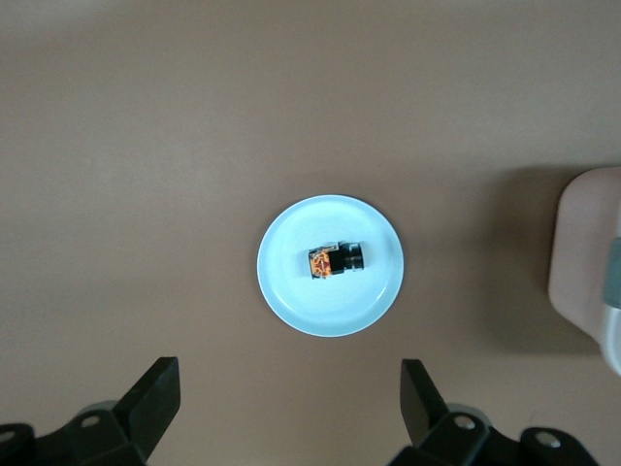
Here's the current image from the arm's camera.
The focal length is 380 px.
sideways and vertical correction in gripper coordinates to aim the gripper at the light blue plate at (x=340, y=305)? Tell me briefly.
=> You'd move 1.8 inches right and 2.3 inches down.
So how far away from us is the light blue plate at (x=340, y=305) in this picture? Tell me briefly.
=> About 19.8 inches.
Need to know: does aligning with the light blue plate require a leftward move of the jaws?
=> No
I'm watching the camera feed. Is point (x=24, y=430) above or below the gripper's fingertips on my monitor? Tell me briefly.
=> Point (x=24, y=430) appears below the gripper's fingertips in the image.
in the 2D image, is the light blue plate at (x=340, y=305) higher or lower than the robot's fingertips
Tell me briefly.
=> In the 2D image, the light blue plate at (x=340, y=305) appears higher than the robot's fingertips.
